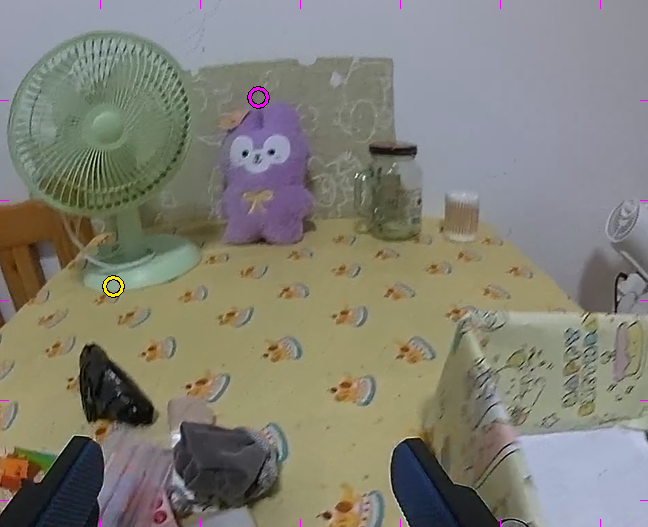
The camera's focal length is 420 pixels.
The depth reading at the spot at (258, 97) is 654 millimeters.
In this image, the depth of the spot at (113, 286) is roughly 498 millimeters.
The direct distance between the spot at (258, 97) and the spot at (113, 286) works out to 380 millimeters.
